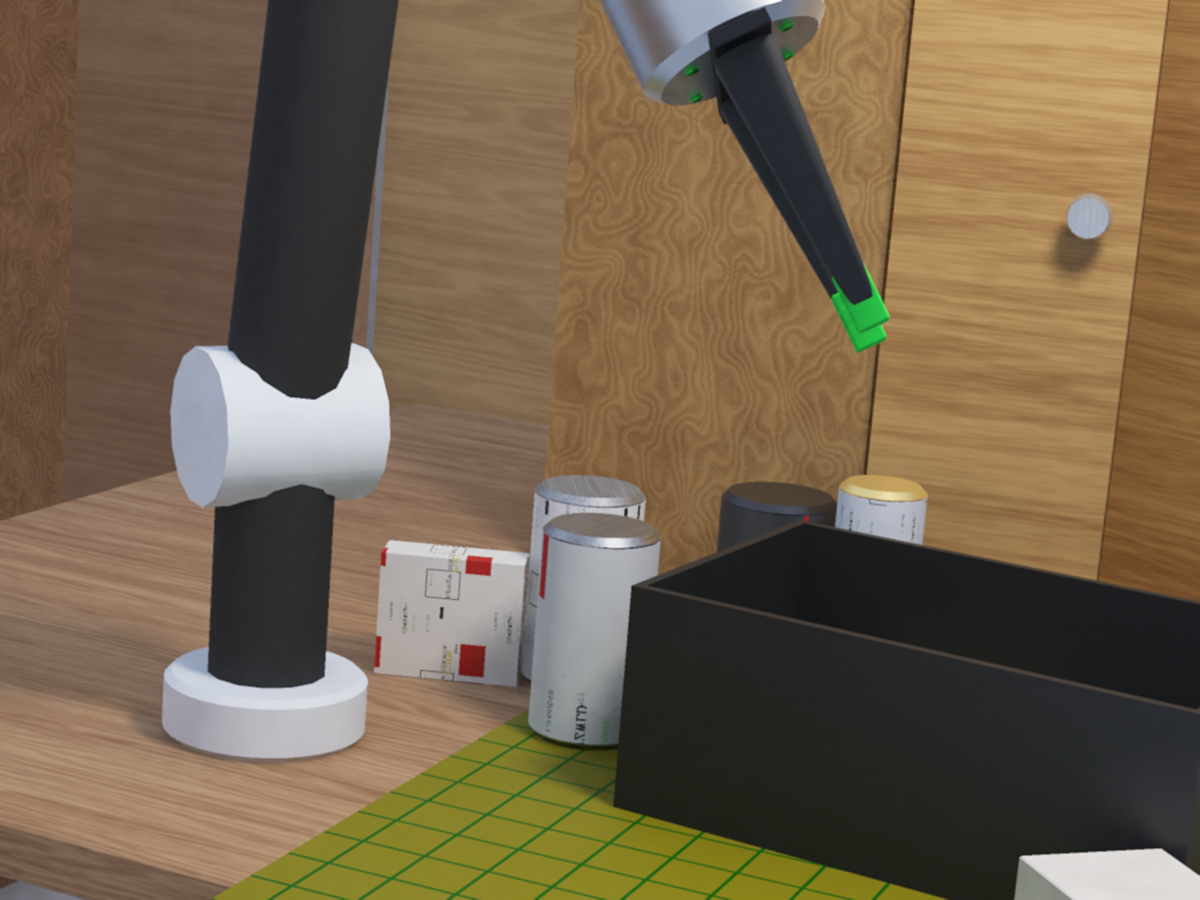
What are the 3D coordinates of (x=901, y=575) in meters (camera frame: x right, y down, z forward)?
(0.171, 0.071, 1.395)

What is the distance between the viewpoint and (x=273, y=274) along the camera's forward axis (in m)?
1.261

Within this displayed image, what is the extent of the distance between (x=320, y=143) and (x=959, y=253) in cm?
45.2

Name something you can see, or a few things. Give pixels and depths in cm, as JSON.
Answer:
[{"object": "can", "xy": [586, 625], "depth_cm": 134.9}]

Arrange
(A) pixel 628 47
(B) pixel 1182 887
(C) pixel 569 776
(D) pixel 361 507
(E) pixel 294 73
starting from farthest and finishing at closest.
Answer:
(D) pixel 361 507, (C) pixel 569 776, (E) pixel 294 73, (B) pixel 1182 887, (A) pixel 628 47

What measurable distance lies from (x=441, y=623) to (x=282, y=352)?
0.255m

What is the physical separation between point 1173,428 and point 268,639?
2.406 ft

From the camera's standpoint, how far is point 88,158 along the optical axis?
312.7 centimetres

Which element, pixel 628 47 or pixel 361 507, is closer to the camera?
pixel 628 47

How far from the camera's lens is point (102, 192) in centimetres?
312.6

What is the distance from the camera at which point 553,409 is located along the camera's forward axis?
173.6cm

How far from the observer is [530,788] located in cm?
130.1

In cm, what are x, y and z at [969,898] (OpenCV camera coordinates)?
(17.8, 21.7, 118.7)

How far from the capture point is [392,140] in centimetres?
481.1

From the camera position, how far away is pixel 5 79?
8.117 feet

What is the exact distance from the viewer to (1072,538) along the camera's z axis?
151.9 centimetres

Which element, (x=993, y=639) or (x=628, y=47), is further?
(x=993, y=639)

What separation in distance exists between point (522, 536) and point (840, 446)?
34.5 cm
